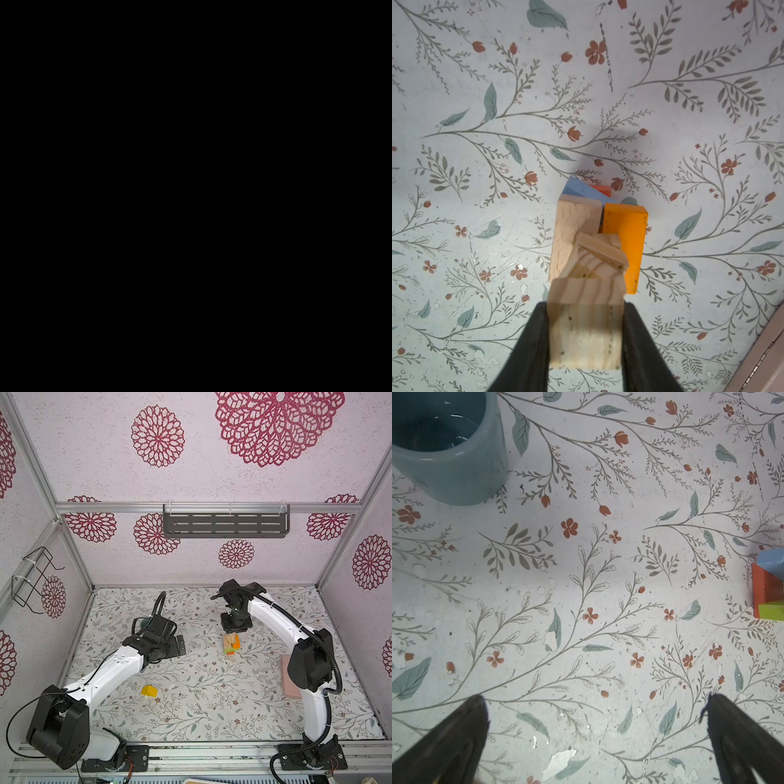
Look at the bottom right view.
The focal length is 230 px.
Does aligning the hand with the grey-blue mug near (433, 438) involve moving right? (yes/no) No
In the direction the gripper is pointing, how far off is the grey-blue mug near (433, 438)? 6.0 inches forward.
